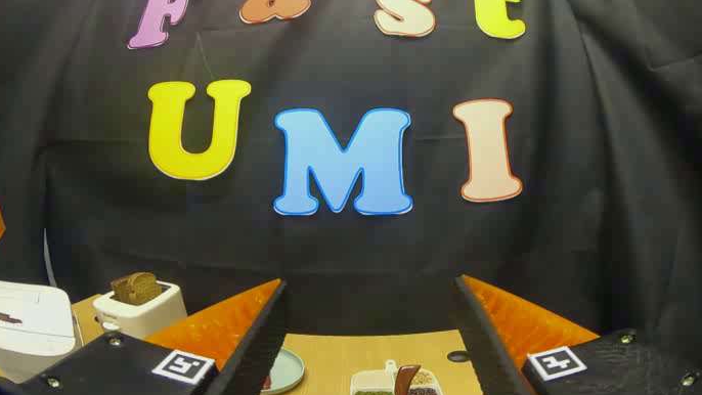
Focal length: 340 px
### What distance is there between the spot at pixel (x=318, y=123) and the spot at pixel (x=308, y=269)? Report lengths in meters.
0.441

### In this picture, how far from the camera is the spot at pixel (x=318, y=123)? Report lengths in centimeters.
85.5

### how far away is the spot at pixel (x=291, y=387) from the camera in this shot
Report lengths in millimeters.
522

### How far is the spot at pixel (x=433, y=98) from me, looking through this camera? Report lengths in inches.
33.3

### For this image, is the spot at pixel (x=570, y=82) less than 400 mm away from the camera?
Nope.

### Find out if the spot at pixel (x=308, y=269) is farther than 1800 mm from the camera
Nope.

